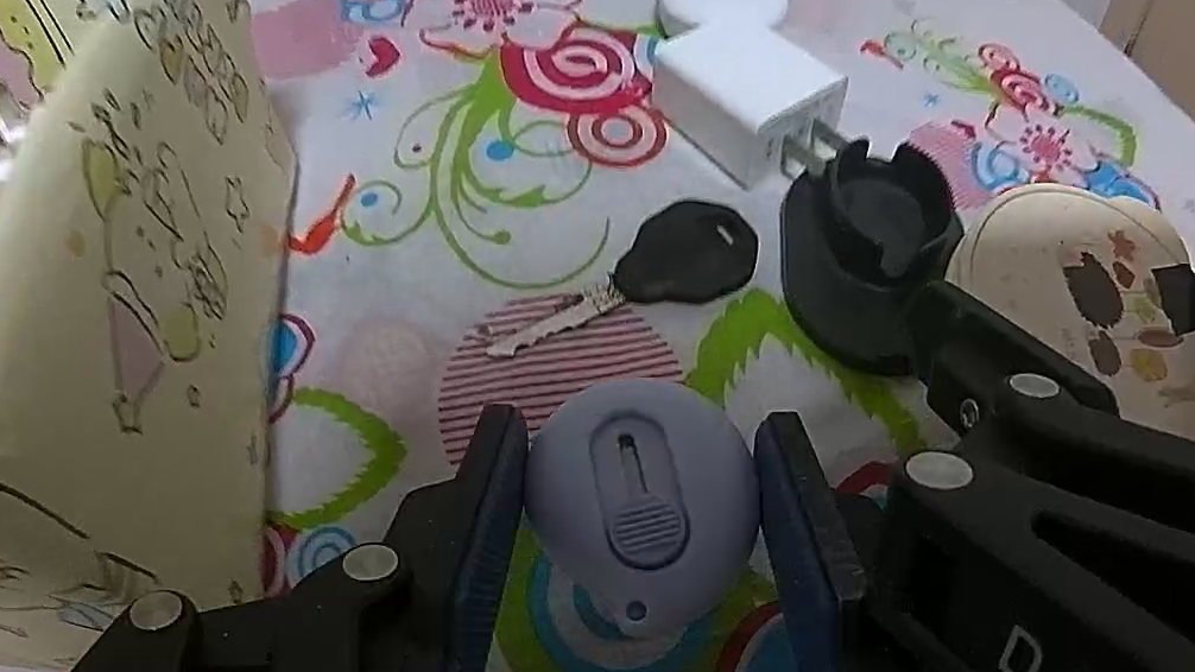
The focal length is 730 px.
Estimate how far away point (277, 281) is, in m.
0.177
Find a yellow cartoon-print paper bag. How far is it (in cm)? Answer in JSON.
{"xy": [75, 461], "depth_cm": 7.3}
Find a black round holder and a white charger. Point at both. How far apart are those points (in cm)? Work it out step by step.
Black round holder: pixel (866, 230), depth ≈ 18.3 cm
White charger: pixel (734, 87), depth ≈ 20.0 cm
Offset in the image plane ≈ 5.2 cm
Depth offset = 20.0 - 18.3 = 1.7 cm
Distance = √(offset in the image plane² + depth offset²) = √(5.2² + 1.7²) = 5.5 cm
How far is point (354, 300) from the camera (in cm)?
18.2
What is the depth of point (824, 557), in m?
0.079
